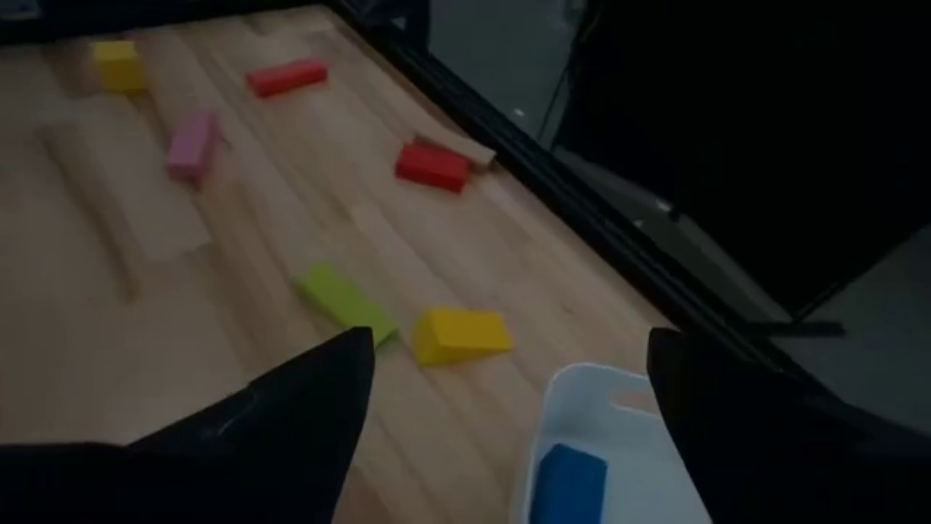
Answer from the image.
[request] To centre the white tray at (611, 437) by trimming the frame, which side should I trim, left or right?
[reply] left
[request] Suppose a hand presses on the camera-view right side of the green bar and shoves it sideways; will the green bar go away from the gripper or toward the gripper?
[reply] away from the gripper
